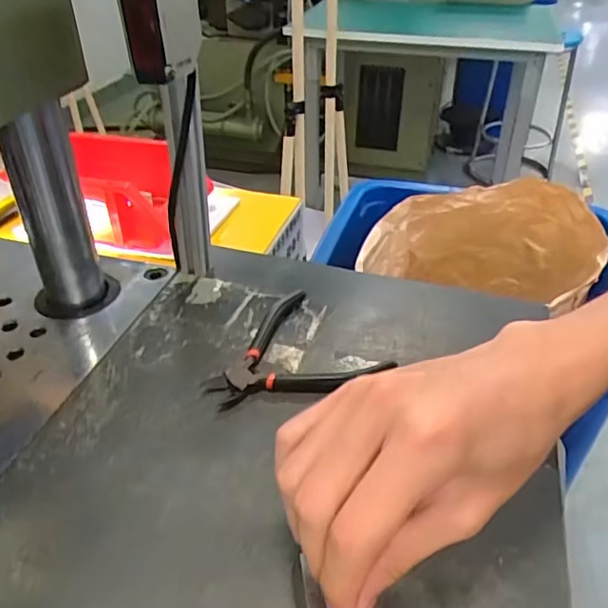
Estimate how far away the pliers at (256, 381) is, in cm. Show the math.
Edge pixels: (303, 290), (211, 393)
Actual span across the view ≈ 9.4 cm
Span in the image = √((303 − 211)² + (393 − 290)²) = 138 px
Focal length ≈ 580 px
Depth = focal length × actual span ÷ span in the image = 580 × 9.4 ÷ 138 = 39.5 cm
